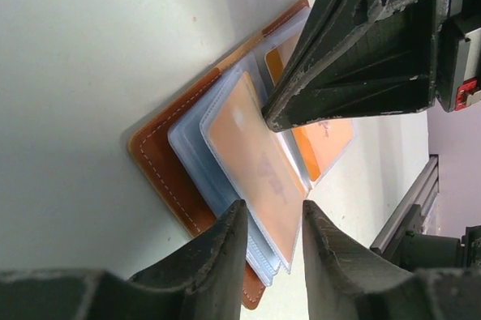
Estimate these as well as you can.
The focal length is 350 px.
Suppose a fan blew on the card holder at pixel x=150, y=149 from the side that faces the centre of the picture. Which way would it get pushed, left or right? Answer: left
Which half of the frame is the worse place to drop a tool that must not touch the part of the card holder at pixel x=150, y=149, right or left? Answer: left
